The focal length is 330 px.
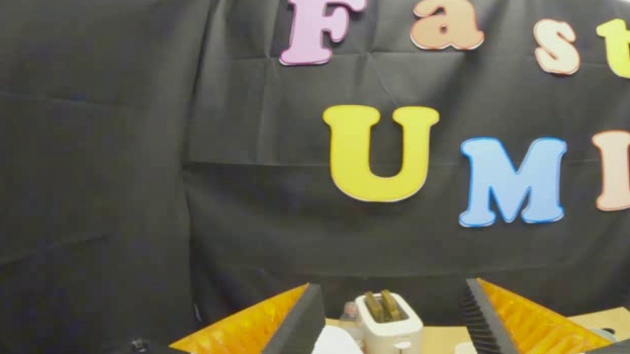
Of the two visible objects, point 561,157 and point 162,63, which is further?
point 162,63

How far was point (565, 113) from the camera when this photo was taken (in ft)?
2.56

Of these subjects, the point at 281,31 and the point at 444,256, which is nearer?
the point at 444,256

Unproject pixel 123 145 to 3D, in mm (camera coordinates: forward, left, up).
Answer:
(865, 599, 90)

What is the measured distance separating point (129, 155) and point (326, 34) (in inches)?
32.10

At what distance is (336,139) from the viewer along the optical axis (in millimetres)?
1009

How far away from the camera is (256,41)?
112.0cm

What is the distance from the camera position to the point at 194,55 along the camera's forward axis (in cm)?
114.5

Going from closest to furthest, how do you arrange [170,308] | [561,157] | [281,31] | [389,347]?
[389,347]
[561,157]
[170,308]
[281,31]

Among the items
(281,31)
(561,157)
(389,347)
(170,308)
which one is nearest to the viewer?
(389,347)

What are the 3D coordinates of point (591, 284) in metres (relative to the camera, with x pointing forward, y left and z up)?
(0.697, -0.840, -0.434)

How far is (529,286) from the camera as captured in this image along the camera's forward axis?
82.6cm

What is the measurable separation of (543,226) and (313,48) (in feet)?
3.42

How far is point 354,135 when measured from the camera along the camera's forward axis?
992mm

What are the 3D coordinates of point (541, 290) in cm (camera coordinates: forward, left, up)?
(80.4, -70.3, -45.4)

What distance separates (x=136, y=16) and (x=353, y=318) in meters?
1.20

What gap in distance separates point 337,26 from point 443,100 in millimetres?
490

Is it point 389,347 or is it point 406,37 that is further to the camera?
point 406,37

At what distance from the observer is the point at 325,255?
1.04 meters

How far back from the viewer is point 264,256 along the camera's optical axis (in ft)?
3.55

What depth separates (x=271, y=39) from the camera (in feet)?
3.62

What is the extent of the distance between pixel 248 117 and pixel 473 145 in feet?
2.51

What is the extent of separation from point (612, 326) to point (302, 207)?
1107 mm
